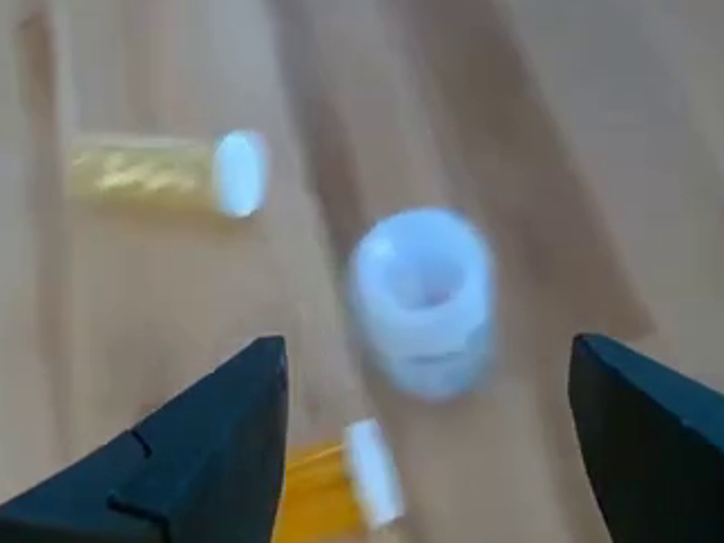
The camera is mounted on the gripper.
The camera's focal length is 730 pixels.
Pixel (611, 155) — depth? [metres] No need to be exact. 0.24 m
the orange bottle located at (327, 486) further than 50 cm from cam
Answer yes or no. no
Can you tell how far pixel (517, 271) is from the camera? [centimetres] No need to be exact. 23 cm
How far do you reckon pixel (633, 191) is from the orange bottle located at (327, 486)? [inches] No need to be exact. 5 in
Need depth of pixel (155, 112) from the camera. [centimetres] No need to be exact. 27 cm
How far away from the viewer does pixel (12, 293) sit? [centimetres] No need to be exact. 25 cm
